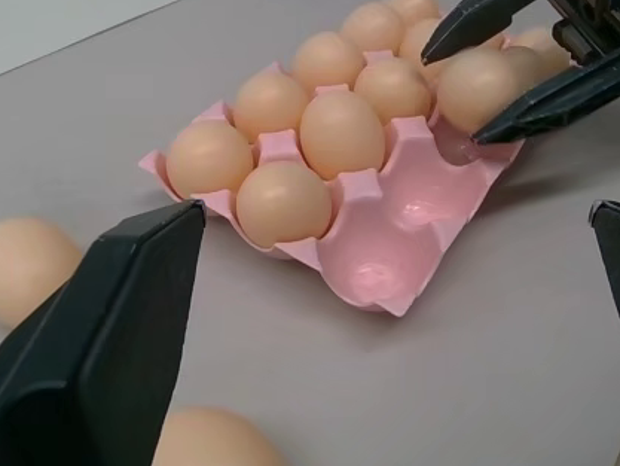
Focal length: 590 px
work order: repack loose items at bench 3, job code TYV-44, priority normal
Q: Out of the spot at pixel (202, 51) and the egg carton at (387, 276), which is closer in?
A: the egg carton at (387, 276)
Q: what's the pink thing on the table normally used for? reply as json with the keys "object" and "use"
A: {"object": "egg carton", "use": "holding and protecting eggs"}
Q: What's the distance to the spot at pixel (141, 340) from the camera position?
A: 7.5 centimeters
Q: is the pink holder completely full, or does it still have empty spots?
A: it's only partly full, with some empty spots at the near end.
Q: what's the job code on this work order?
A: TYV-44
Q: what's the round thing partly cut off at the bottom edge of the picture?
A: it looks like an egg, lying loose on the table.
